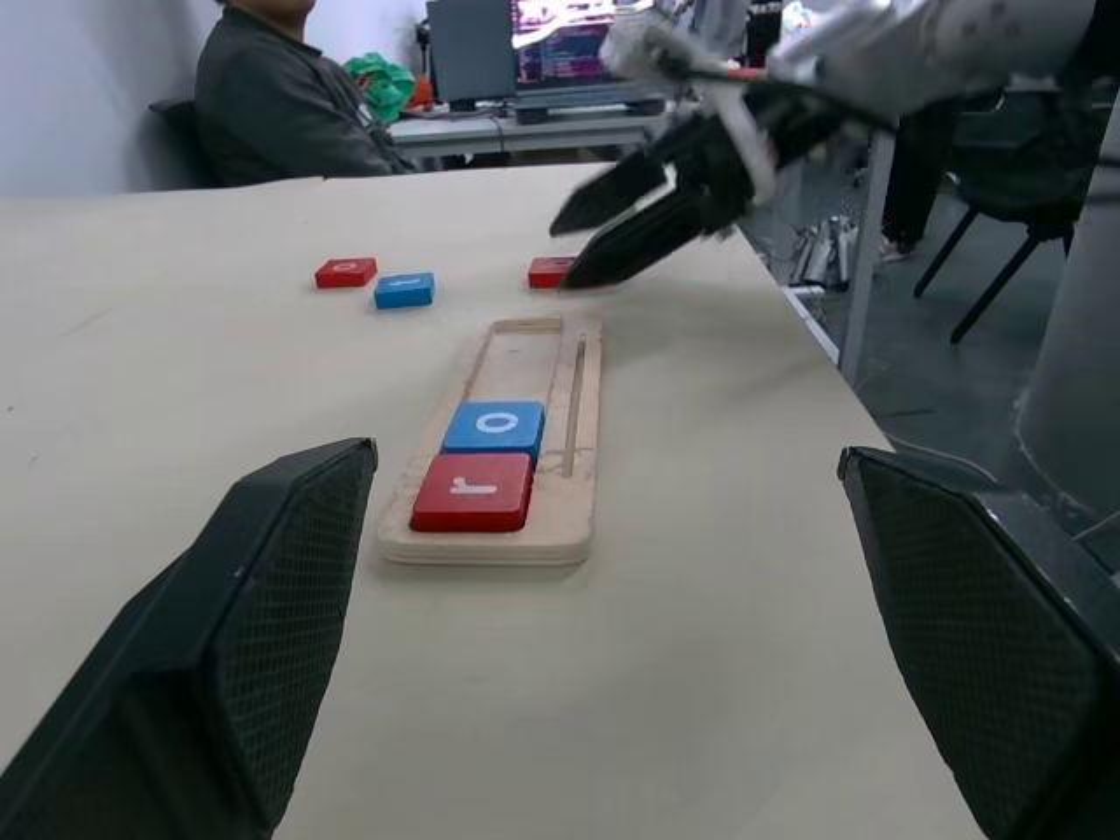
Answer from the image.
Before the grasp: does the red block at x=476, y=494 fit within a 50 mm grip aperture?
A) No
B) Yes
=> B)
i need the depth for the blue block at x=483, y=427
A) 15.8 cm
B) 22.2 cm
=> B)
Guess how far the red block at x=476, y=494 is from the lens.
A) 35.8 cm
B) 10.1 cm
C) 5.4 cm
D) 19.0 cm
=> D)
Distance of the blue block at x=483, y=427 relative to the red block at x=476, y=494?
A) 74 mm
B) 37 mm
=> B)
